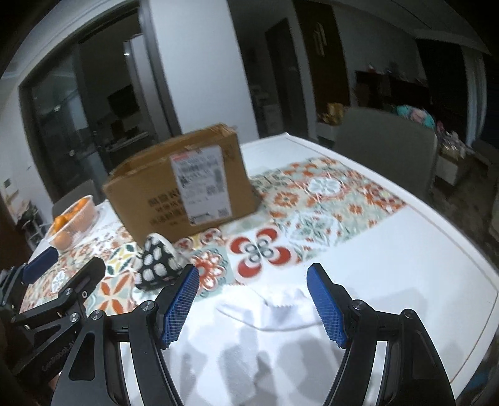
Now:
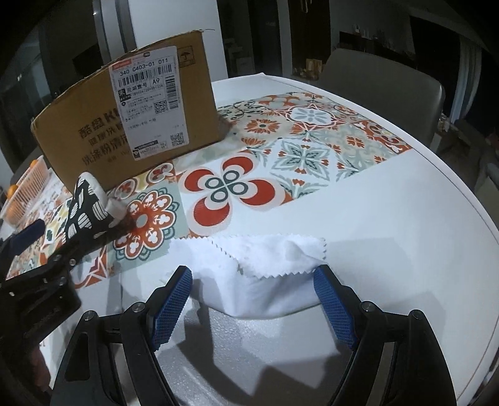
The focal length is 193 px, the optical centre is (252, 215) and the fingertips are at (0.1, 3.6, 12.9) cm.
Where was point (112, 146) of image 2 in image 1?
[174, 214]
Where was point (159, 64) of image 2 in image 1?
[208, 159]
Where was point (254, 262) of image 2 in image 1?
[274, 299]
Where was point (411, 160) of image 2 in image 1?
[402, 217]
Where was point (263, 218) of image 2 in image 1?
[282, 274]
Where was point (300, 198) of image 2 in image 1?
[307, 260]
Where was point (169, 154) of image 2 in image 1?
[216, 222]
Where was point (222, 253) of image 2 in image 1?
[256, 294]
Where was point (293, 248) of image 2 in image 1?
[299, 292]
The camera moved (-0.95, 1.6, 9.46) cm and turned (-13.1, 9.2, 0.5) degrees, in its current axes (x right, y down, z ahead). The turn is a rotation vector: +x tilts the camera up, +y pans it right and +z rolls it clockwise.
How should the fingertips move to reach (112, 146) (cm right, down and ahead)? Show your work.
Match in image 1: (174, 214)
Lens distortion: too large to triangulate
Depth ~ 17.0 cm
Right of the camera ~ -16.3 cm
Down from the camera ~ -8.0 cm
Offset = (right, down, depth) - fingertips = (-16.3, -8.0, 17.0) - (0.1, 3.6, 12.9) = (-16.4, -11.6, 4.1) cm
Between the fingers? no
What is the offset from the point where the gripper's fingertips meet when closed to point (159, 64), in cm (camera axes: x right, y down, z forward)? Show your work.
Match in image 1: (208, 159)
Lens distortion: too large to triangulate
Depth ~ 13.2 cm
Right of the camera ~ -9.4 cm
Down from the camera ~ -15.2 cm
Offset = (right, down, depth) - fingertips = (-9.4, -15.2, 13.2) - (0.1, 3.6, 12.9) = (-9.5, -18.8, 0.3) cm
Between the fingers? no
